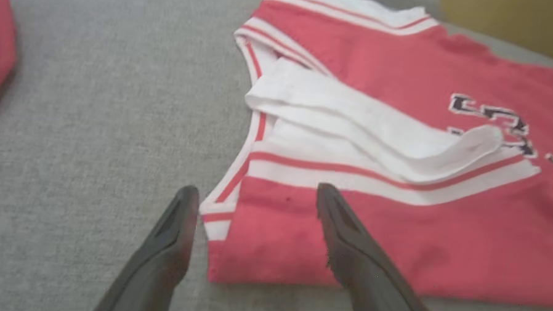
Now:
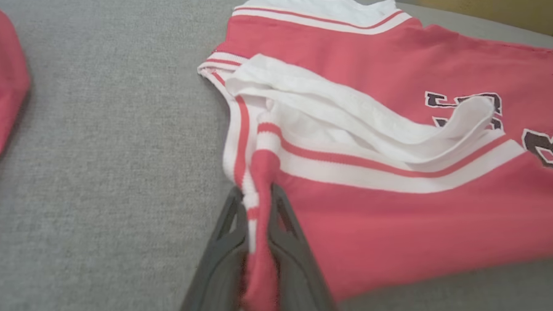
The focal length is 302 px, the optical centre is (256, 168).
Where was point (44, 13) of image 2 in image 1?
out of view
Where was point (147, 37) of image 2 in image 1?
[152, 25]
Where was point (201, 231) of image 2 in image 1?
hidden
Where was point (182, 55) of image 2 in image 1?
[186, 47]
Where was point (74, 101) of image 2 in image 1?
[61, 85]
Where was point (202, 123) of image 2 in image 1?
[196, 123]
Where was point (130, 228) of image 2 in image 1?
[96, 233]
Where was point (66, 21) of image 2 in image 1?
[69, 0]
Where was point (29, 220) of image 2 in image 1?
out of view
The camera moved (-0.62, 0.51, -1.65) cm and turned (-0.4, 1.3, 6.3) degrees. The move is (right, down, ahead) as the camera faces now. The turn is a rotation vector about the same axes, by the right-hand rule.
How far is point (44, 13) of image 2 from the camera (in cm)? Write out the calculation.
Same point in image 1: out of view, so can't triangulate
Depth by eye ≈ 21.1 cm
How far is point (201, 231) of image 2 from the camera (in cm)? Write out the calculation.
Same point in image 1: hidden, so can't triangulate
Depth by eye ≈ 13.5 cm
